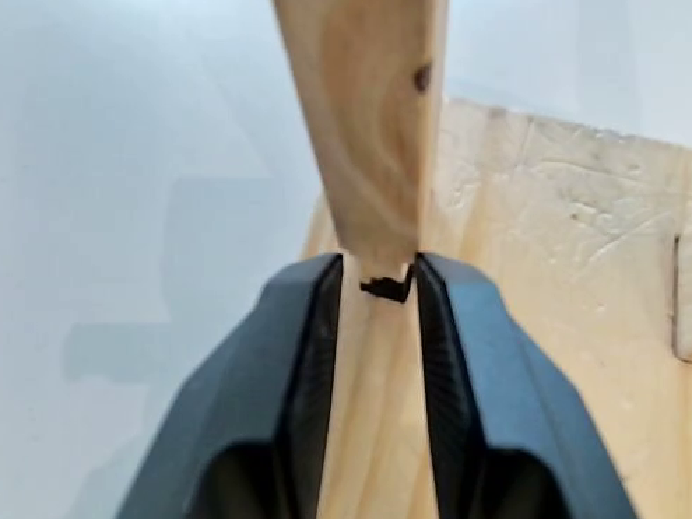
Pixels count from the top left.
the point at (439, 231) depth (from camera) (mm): 130
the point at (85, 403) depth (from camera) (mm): 127
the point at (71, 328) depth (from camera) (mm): 132
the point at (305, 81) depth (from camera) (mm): 63
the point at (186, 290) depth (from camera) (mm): 135
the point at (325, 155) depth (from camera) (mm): 74
